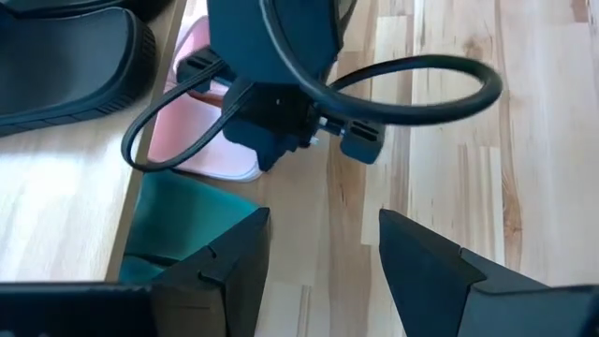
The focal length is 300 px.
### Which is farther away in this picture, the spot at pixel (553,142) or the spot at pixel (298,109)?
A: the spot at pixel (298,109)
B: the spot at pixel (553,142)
B

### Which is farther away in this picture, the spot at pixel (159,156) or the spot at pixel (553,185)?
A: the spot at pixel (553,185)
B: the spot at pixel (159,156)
B

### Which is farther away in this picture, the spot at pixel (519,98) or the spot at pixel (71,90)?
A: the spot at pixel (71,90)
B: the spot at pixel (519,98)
B

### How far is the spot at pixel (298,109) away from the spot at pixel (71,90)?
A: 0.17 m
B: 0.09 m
A

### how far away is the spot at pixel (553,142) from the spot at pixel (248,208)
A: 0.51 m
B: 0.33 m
B

